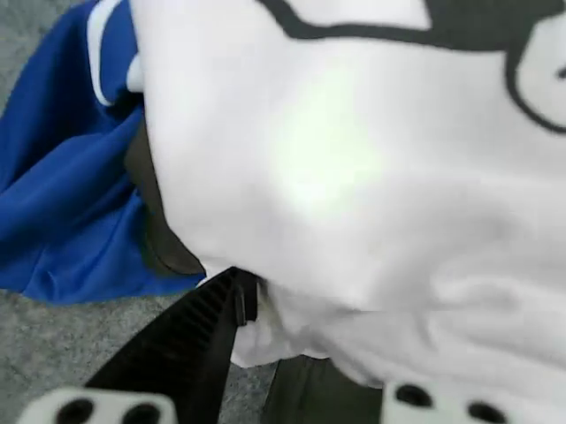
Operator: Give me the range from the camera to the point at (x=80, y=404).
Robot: 7.2 cm
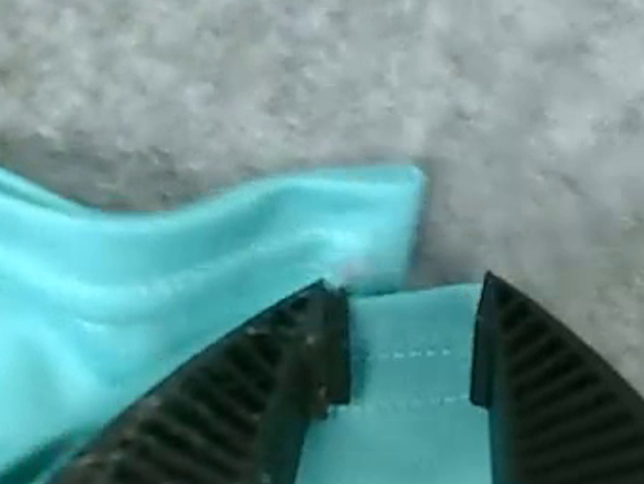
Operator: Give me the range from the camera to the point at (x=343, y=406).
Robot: 13.1 cm
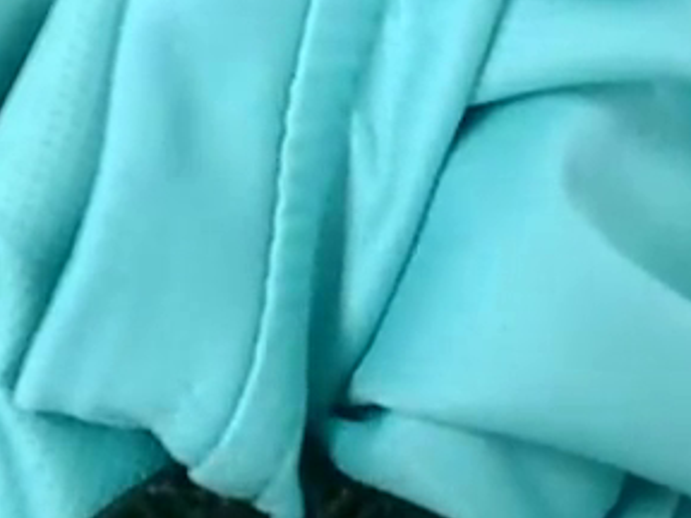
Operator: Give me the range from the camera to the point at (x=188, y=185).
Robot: 11.0 cm
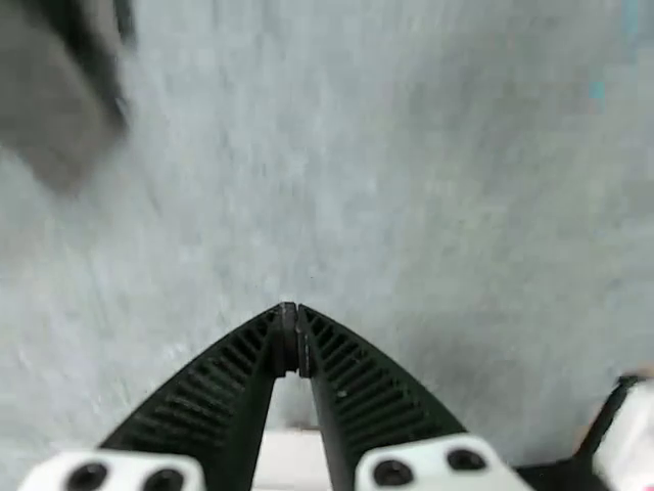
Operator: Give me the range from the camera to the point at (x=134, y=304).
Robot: 25.3 cm
